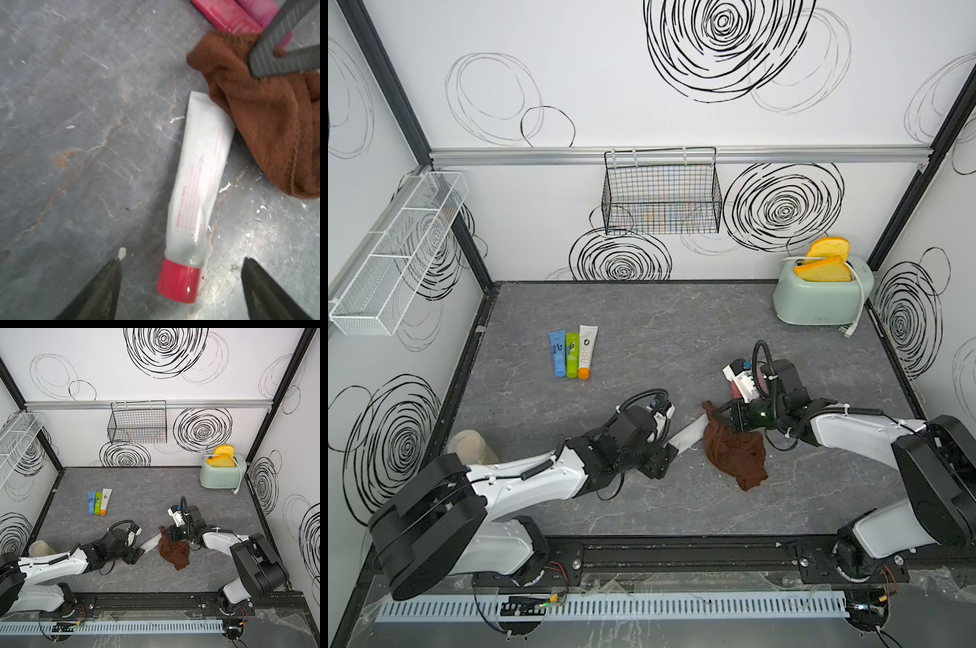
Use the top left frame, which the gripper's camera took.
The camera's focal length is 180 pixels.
- does the tool need to go right to center on the toothpaste tube seen at x=201, y=174
- yes
- The brown cloth seen at x=287, y=135 — how much sideways and how much up or down to line up? Answer in cm. Answer in a sentence.
- The sideways and vertical offset from the gripper's axis to the brown cloth seen at x=287, y=135 is 7.7cm right and 4.6cm up.
- Moving forward 9cm along where it's aimed, does the hand stay short of the toothpaste tube seen at x=201, y=174?
- no
- how about the toothpaste tube seen at x=201, y=174, up or down from the tool axis in the gripper cam? Answer in a sentence.
- To line up on the toothpaste tube seen at x=201, y=174, the camera view shows the gripper should go up.
